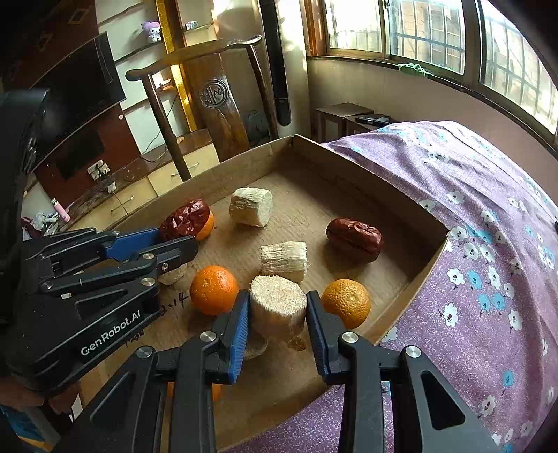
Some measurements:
less depth (the surface at (229, 354) vs the surface at (149, 238)): surface at (229, 354)
less depth (the surface at (168, 142) vs the surface at (291, 88)): surface at (168, 142)
less depth (the surface at (305, 277) vs the surface at (130, 311)): surface at (130, 311)
range to the surface at (385, 136) (centimeters): 29.5
est. distance the surface at (168, 142) to the surface at (130, 311) (centimeters): 62.8
distance the surface at (229, 354) to the surface at (385, 136) (centimeters): 37.3
